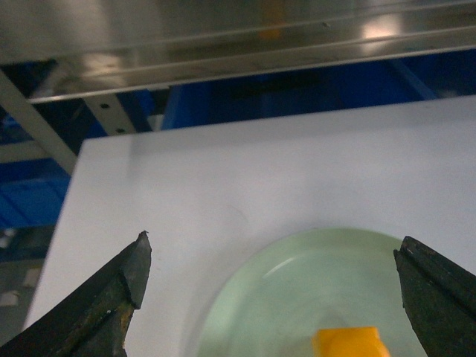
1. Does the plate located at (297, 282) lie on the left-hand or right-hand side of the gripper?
right
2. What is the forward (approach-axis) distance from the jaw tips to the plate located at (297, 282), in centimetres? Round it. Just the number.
7
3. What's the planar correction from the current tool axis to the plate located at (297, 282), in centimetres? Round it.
right: 3; down: 9
